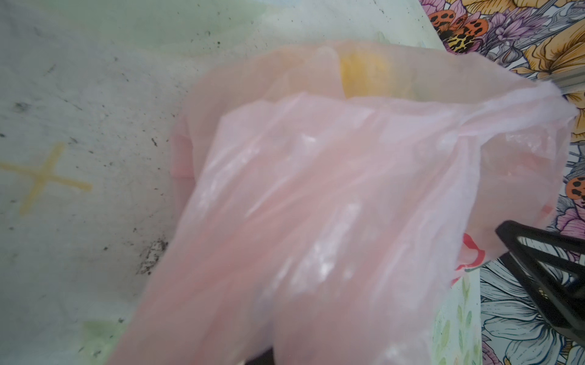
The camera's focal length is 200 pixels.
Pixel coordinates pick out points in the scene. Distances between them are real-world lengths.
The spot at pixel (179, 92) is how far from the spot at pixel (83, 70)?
4.4 cm
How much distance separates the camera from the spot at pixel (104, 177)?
10.6 cm
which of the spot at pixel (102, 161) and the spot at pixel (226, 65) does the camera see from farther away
the spot at pixel (226, 65)
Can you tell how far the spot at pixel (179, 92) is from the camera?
13.0 cm
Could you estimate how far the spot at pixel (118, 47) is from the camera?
11.3 cm
